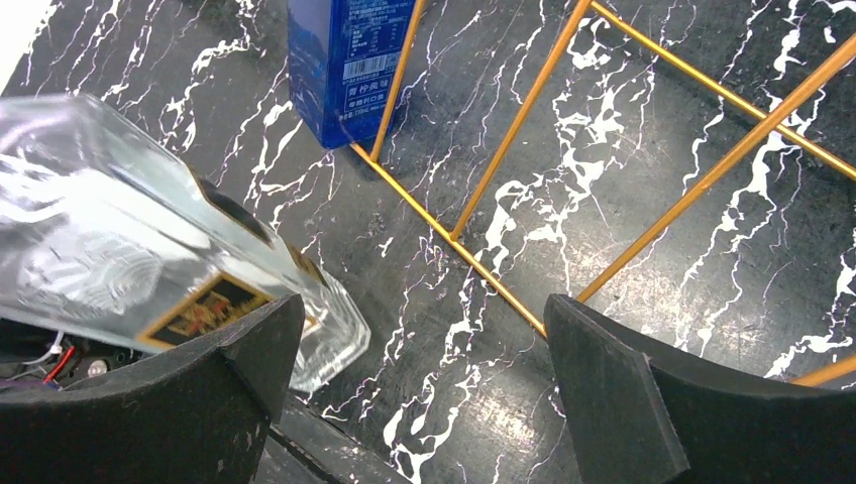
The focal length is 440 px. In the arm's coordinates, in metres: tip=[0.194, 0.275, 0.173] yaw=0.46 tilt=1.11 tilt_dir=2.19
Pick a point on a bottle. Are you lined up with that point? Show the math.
Bottle: pixel (121, 243)
Going straight down, the gripper lands at: (485, 319)
Gap right in the image ≈ -0.088 m
Gap up in the image ≈ 0.018 m
Image right, in the arm's axes = (cos(yaw), sin(yaw)) = (cos(0.46), sin(0.46)) = (0.896, 0.444)
Image up, in the arm's axes = (-sin(yaw), cos(yaw)) = (-0.444, 0.896)
Move = gap right × image right + gap up × image up = -0.088 × (0.896, 0.444) + 0.018 × (-0.444, 0.896) = (-0.087, -0.023) m
Target = tip + move = (0.194, 0.275) + (-0.087, -0.023) = (0.107, 0.252) m
Distance to move = √((-0.087)² + (-0.023)²) = 0.090 m
Lined up (within 0.02 m)? 0.090 ≥ 0.02, so no
